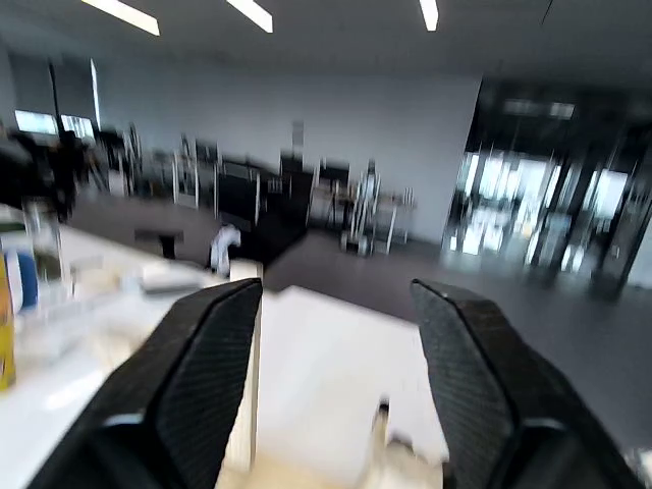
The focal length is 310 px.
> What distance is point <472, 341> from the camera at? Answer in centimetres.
approx. 6.2 centimetres
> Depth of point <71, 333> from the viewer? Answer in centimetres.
approx. 58.6 centimetres
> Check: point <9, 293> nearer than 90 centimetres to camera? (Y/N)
Y
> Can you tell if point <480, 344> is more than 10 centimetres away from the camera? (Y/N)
N
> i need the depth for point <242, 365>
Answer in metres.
approx. 0.082 metres
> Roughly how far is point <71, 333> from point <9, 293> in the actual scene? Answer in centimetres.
approx. 17.9 centimetres
